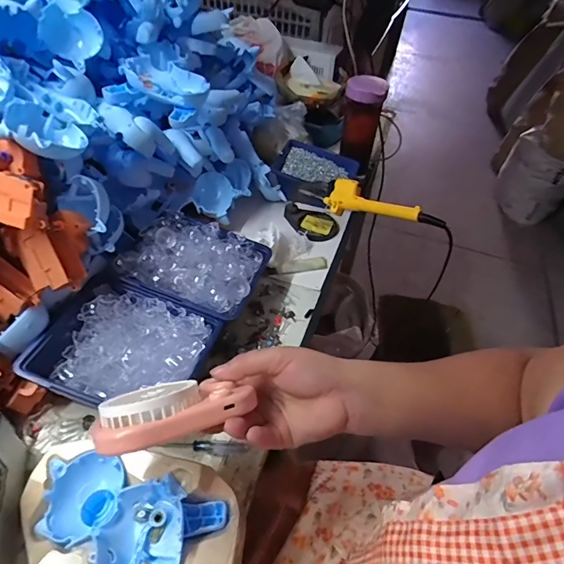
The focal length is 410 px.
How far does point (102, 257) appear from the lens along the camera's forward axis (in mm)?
497

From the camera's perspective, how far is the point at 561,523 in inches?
7.64

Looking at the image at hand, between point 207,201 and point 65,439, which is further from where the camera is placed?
point 207,201

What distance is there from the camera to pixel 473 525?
0.22m

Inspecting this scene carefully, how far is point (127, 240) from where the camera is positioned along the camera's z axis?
53.2 centimetres

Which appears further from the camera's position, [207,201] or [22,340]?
[207,201]

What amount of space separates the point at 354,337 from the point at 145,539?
686mm

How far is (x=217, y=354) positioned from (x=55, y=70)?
39.1 centimetres

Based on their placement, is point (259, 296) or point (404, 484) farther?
point (259, 296)

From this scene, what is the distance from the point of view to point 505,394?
1.113 ft

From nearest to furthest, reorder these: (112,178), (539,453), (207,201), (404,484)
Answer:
(539,453)
(404,484)
(112,178)
(207,201)

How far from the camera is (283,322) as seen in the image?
551 mm

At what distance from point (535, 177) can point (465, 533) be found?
1.88 metres

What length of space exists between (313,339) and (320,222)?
321 mm

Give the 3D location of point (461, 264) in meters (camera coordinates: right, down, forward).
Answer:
(0.752, -0.074, 1.730)

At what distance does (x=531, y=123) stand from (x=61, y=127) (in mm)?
2072

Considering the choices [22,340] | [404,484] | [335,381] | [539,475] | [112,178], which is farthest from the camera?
[112,178]

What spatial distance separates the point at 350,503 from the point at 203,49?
67.8cm

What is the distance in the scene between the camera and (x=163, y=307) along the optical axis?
0.48m

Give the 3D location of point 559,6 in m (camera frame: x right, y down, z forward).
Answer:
(1.220, -1.214, 1.820)

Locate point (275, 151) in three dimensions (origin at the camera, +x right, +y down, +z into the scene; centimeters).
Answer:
(-1.3, -24.7, 78.2)

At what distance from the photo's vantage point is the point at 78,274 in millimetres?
434

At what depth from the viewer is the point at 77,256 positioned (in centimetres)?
43.7
